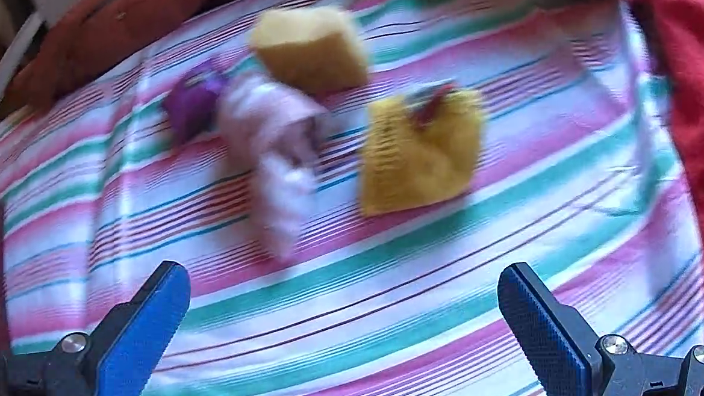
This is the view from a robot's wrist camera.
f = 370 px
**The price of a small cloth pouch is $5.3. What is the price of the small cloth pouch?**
$5.3

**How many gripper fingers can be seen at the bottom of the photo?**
There are two gripper fingers.

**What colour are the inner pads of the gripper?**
The inner pads are blue.

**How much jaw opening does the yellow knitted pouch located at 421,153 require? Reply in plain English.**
About 2.5 in, judging by the image.

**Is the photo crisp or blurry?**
The photo is blurry, especially around the objects on the fabric.

